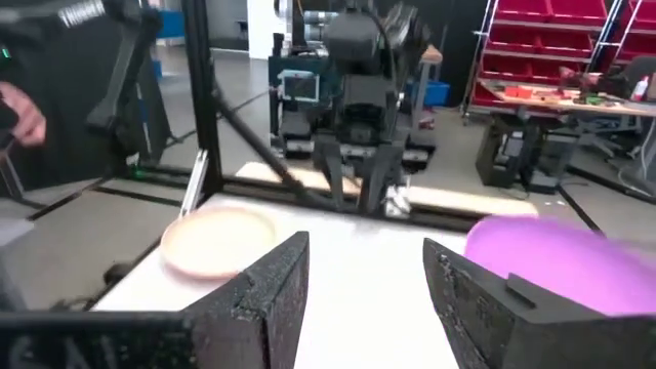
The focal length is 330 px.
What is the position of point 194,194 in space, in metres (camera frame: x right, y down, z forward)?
(-0.272, 0.016, 0.669)

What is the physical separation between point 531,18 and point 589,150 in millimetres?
1469

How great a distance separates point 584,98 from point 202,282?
10.336 feet

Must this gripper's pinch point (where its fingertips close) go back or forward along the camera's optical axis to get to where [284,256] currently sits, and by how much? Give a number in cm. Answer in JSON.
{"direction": "back", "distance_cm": 2.4}

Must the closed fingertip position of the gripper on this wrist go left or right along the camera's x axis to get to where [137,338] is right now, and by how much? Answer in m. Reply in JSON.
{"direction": "left", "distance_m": 0.032}

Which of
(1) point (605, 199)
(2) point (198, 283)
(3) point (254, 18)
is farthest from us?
(3) point (254, 18)

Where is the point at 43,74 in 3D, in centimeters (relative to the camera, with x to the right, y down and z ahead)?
(-173.4, -68.1, 199.7)

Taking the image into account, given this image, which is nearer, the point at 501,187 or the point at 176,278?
the point at 176,278

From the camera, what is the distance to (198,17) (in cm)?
57.5

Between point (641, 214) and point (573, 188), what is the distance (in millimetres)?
456

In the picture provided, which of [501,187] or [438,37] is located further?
[438,37]

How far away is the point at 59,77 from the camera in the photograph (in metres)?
2.051

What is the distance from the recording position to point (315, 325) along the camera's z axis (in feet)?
1.505

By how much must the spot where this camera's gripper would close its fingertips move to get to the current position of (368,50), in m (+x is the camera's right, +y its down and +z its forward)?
(0.032, -0.164, 0.245)

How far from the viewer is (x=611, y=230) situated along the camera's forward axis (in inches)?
87.04

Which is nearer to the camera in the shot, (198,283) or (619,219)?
(198,283)

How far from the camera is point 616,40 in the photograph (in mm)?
3341

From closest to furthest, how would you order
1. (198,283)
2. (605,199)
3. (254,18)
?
(198,283) → (605,199) → (254,18)

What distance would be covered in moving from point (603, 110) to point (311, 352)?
2959mm

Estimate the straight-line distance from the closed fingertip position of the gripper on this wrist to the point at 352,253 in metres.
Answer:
0.499

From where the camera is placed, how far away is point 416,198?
2.504 feet

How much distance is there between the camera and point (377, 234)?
2.131 ft

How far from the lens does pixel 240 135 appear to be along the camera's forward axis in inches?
26.11

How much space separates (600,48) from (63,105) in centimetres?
476.9

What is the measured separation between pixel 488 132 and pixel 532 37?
1432mm

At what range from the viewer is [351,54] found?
1.175 feet

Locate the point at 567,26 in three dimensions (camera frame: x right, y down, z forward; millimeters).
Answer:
(2433, -1635, 3352)
